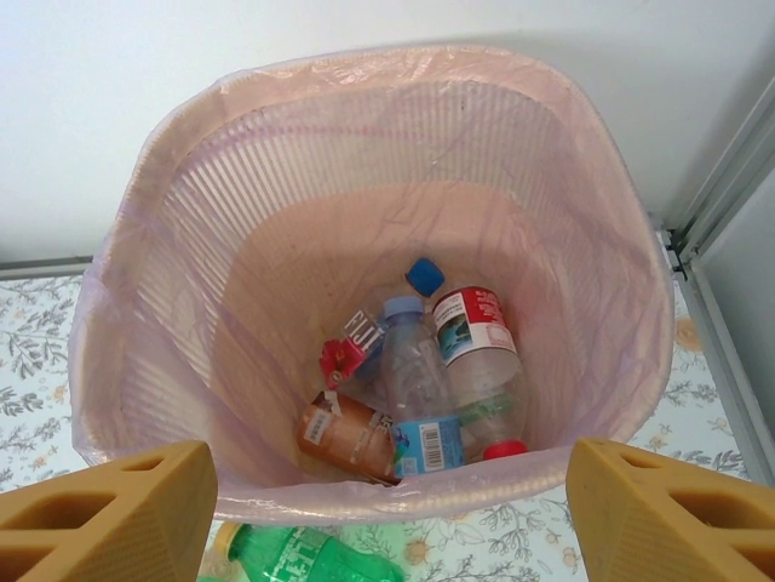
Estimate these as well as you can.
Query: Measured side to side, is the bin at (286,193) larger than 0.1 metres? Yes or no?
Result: yes
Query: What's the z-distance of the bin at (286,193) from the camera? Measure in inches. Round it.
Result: It's roughly 14 inches from the lens.
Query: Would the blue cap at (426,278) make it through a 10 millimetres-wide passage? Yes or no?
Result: no
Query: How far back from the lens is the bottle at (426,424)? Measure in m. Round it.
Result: I'd estimate 0.34 metres.
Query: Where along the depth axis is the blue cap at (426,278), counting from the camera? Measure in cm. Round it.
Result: Close to 42 centimetres.
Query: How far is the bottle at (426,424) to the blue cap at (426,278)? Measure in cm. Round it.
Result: About 13 centimetres apart.
